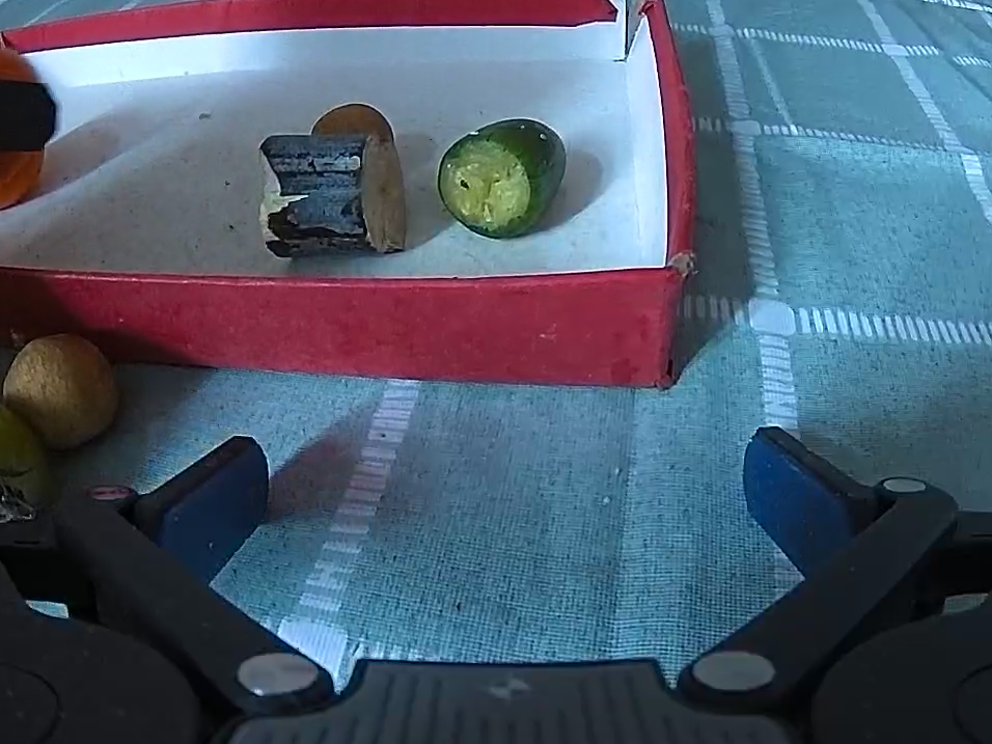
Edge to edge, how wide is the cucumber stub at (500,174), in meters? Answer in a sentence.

A grasp on the cucumber stub at (500,174) requires a jaw opening of about 0.032 meters.

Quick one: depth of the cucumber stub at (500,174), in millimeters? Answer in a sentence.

The camera is separated from the cucumber stub at (500,174) by 206 millimeters.

